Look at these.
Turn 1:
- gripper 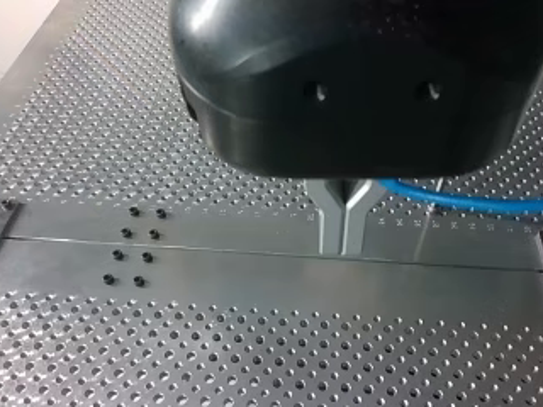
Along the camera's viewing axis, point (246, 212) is 58 centimetres out.
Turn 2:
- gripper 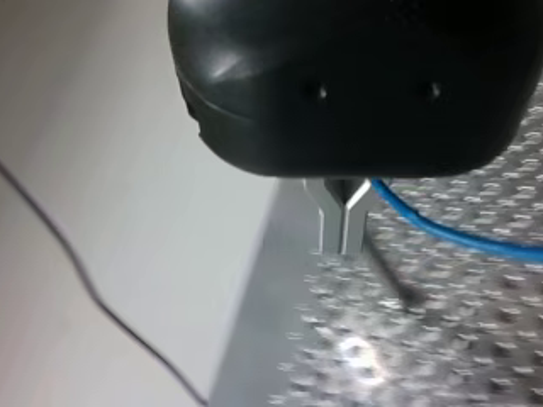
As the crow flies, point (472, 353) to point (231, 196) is 21 centimetres.
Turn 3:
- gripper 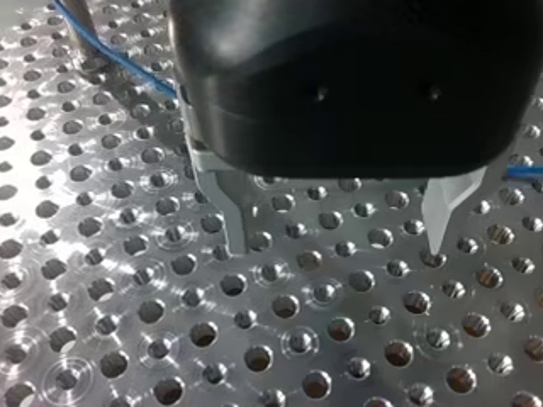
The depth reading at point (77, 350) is 17 centimetres.
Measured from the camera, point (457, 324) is 17 centimetres away.
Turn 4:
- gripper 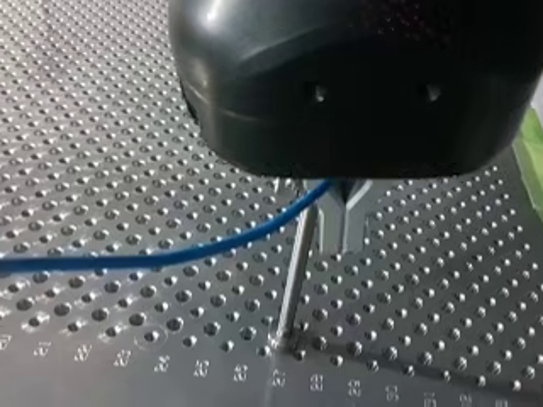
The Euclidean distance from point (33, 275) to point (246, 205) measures 14 centimetres.
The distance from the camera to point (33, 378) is 25 centimetres.
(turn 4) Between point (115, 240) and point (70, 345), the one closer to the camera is point (70, 345).
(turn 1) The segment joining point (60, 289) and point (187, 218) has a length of 15 centimetres.
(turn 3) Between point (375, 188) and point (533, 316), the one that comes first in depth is point (533, 316).
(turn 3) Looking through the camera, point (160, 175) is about 21 centimetres away.
